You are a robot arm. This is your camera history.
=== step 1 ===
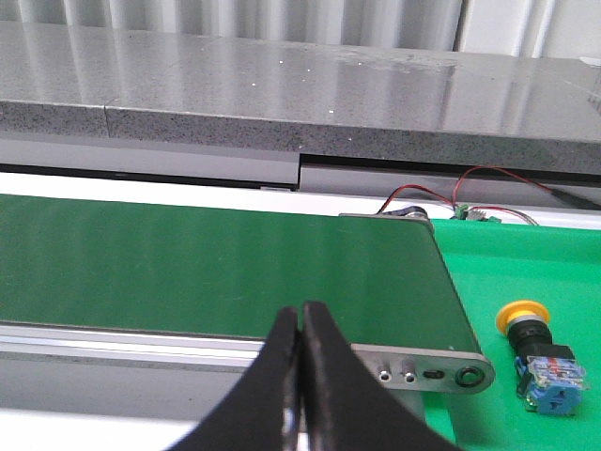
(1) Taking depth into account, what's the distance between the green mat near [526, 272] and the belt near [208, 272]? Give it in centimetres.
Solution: Looks like 28.7 centimetres.
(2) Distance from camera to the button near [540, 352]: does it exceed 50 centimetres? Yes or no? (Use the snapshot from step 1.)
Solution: no
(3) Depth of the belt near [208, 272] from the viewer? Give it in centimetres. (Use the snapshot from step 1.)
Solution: Its depth is about 30.9 centimetres.
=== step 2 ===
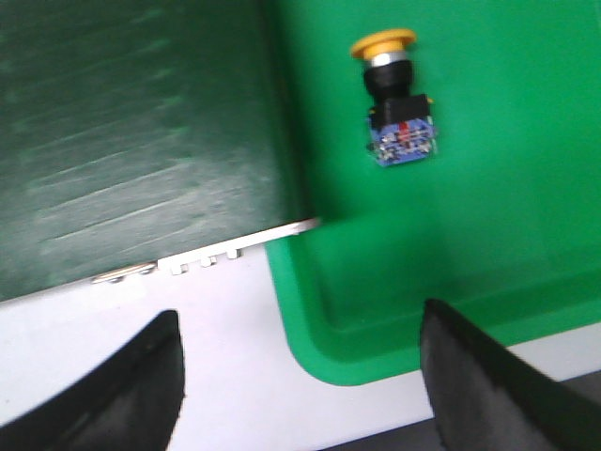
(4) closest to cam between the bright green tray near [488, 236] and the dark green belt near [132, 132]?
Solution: The nearer one is the dark green belt.
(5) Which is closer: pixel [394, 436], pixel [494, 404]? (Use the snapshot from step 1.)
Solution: Pixel [394, 436] is closer.
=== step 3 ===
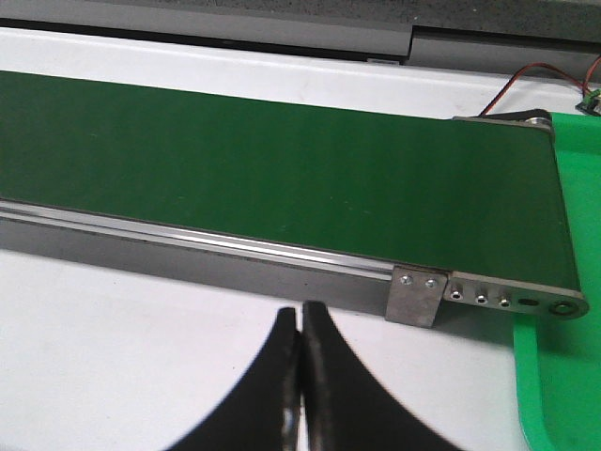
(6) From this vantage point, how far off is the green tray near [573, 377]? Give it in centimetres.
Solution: That's 30.0 centimetres.
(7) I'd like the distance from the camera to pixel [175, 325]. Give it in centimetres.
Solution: I'd say 34.8 centimetres.
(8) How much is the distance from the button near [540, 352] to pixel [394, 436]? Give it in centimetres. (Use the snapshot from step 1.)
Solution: Somewhere around 27.9 centimetres.
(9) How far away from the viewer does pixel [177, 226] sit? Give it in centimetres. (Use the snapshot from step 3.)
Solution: Close to 31.6 centimetres.
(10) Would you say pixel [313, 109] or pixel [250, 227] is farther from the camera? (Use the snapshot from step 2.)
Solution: Pixel [313, 109] is further away.
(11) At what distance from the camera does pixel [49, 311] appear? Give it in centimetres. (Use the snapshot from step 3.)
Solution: I'd say 36.3 centimetres.
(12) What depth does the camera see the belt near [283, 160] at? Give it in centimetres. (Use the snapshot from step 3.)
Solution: The depth is 34.6 centimetres.
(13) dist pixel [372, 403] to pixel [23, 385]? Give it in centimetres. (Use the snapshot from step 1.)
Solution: Estimated: 29.7 centimetres.
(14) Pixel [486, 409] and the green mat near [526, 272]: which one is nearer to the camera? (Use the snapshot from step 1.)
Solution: It looks like pixel [486, 409] is nearer.
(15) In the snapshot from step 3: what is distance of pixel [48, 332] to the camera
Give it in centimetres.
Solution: The camera is 35.2 centimetres from pixel [48, 332].
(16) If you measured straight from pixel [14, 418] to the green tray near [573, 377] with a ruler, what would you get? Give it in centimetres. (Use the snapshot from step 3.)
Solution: It comes to 37.1 centimetres.
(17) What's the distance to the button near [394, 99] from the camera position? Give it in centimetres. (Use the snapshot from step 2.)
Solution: 27.5 centimetres, roughly.
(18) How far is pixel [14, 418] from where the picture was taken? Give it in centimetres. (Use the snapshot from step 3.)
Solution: Roughly 31.2 centimetres.
